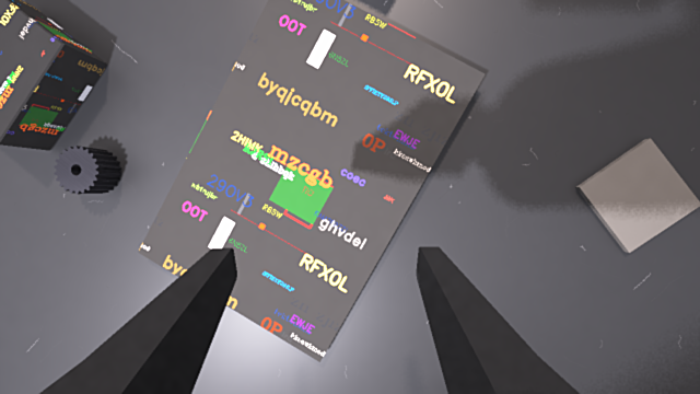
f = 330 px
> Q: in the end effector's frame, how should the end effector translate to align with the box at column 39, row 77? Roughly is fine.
left 17 centimetres / up 5 centimetres
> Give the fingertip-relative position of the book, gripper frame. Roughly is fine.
left 1 centimetre / up 0 centimetres / forward 10 centimetres
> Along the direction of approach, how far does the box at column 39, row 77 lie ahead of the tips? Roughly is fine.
11 centimetres
